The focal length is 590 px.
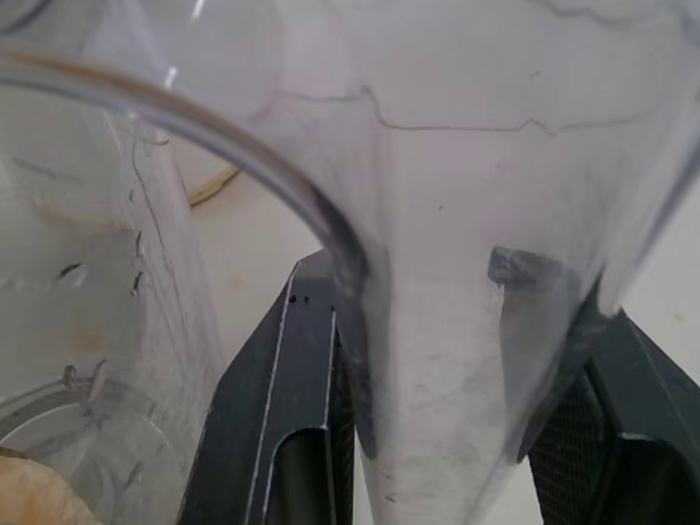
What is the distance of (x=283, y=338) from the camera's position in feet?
0.23

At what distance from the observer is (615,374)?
6.8 centimetres

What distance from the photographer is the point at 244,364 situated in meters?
0.07

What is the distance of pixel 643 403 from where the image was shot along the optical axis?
65mm

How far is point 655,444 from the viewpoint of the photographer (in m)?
0.06

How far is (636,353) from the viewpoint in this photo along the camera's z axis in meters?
0.07

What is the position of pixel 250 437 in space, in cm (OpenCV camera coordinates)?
(-1.0, 1.8, 6.0)

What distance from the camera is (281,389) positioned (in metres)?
0.07

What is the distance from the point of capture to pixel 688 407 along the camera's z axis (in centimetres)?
6.6

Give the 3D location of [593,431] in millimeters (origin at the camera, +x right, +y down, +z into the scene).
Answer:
(26, 18, 65)

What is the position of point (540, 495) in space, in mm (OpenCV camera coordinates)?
(25, 30, 79)

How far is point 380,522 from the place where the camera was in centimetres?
9.2
